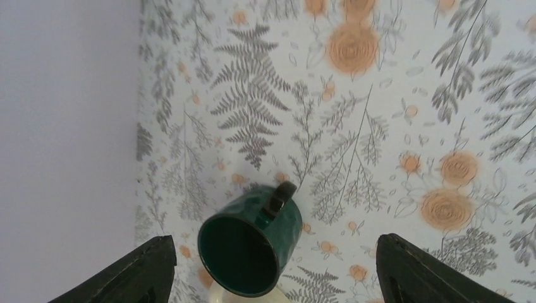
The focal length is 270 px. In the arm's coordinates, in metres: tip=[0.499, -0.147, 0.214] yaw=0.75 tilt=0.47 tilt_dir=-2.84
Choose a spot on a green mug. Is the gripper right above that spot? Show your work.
Green mug: at (248, 236)
Going straight down, the gripper lands at: (357, 141)
Gap right in the image ≈ -0.119 m
Gap up in the image ≈ -0.125 m
Image right, in the arm's axes = (cos(yaw), sin(yaw)) = (cos(0.75), sin(0.75)) = (0.732, 0.682)
Image up, in the arm's axes = (-sin(yaw), cos(yaw)) = (-0.682, 0.732)
Move = gap right × image right + gap up × image up = -0.119 × (0.732, 0.682) + (-0.125) × (-0.682, 0.732) = (-0.002, -0.173) m
Goal = tip + move = (0.499, -0.147) + (-0.002, -0.173) = (0.497, -0.320) m
Length of the move = √((-0.002)² + (-0.173)²) = 0.173 m
Lined up (within 0.02 m)? 0.173 ≥ 0.02, so no
